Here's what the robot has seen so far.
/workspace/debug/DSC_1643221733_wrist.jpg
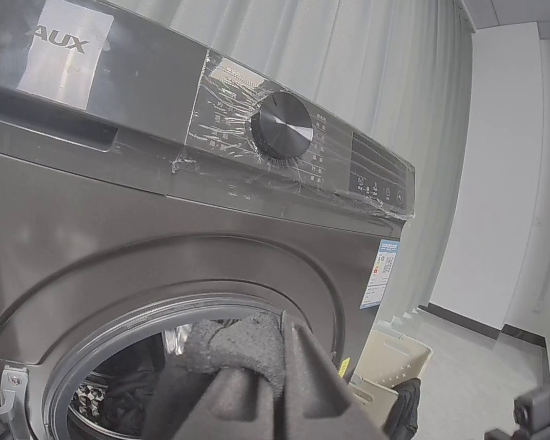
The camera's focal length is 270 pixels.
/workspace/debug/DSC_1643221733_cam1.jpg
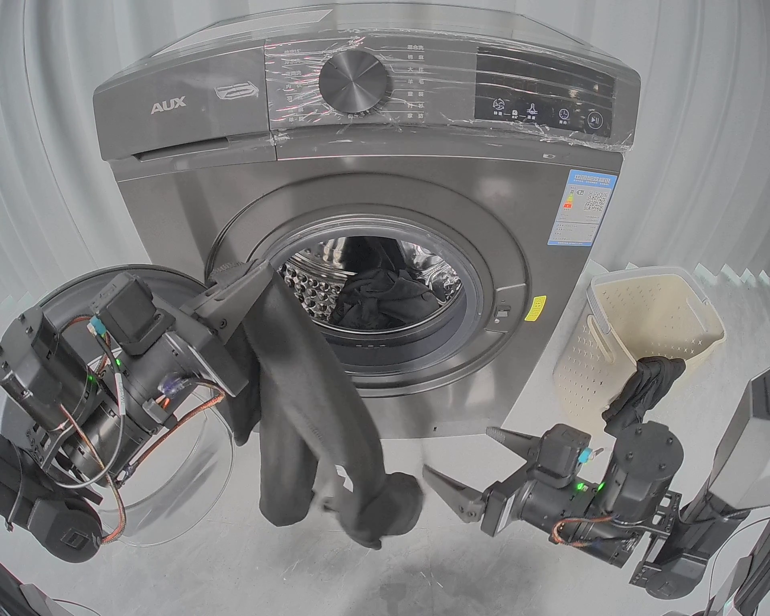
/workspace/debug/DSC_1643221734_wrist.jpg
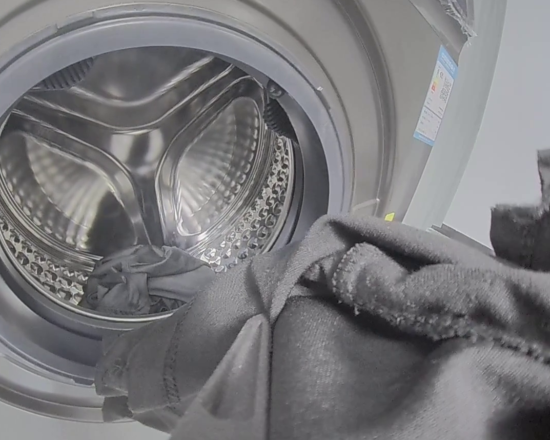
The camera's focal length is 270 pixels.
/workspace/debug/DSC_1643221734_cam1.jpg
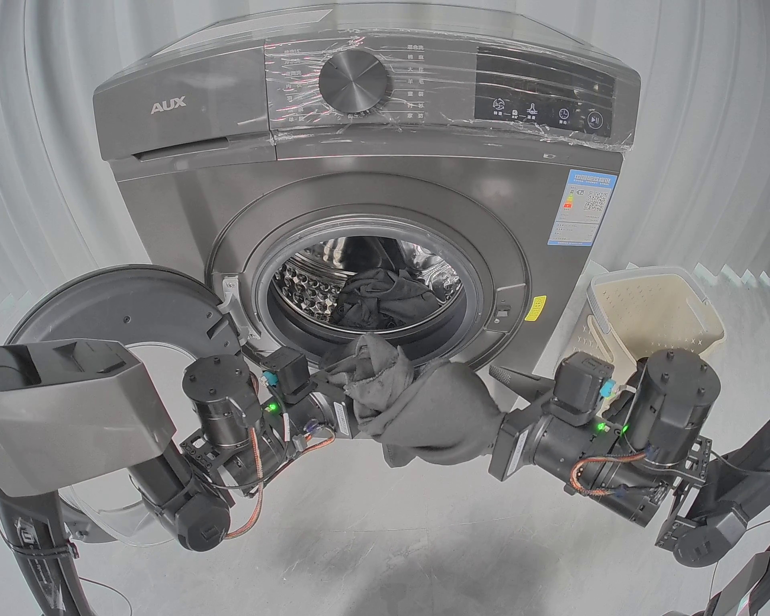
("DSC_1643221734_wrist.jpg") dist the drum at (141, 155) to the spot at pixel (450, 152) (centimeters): 193.4
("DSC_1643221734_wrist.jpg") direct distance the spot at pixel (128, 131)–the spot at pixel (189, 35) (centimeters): 31.0
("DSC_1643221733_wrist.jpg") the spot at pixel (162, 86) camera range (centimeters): 16.4
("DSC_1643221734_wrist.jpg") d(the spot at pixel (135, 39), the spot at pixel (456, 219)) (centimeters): 259.4
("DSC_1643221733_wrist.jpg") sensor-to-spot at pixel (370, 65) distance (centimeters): 107.4
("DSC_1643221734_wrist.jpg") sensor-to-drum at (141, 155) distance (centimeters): 39.3
